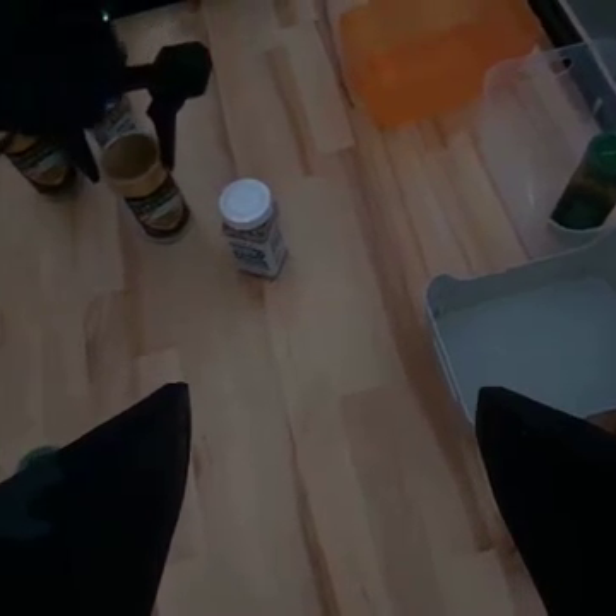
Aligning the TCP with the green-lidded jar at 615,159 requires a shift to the right.
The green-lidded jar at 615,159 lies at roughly 0.446 meters from the camera.
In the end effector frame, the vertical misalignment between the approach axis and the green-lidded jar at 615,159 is 0.014 meters up.
